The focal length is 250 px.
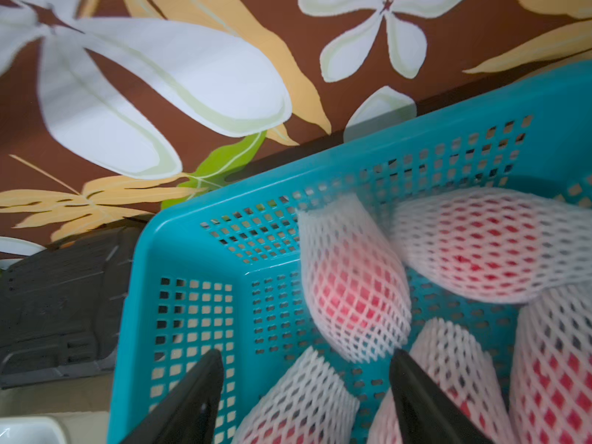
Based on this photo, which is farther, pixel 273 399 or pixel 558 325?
pixel 273 399

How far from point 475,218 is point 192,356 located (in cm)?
23.4

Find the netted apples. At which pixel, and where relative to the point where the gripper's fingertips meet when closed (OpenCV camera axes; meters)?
(354,292), offset (0.036, -0.006, 0.075)

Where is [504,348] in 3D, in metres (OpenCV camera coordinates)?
(0.159, 0.089, 0.184)

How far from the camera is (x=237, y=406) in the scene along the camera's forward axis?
0.745 feet

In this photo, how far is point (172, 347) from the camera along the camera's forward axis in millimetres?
200

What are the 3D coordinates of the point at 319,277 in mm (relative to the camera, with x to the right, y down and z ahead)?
(17, 37, 180)

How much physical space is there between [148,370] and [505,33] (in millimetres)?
319

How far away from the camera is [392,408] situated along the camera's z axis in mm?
159

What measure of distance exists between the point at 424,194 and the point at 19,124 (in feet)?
1.004

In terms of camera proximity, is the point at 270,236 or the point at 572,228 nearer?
the point at 572,228

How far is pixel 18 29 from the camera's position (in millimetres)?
135

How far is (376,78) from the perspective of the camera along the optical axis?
6.90 inches

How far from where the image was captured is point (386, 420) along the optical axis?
15.6 cm

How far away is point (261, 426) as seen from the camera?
0.173 metres

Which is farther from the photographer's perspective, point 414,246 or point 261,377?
point 261,377

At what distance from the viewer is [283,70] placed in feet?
0.542

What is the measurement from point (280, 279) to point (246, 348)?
0.070 metres
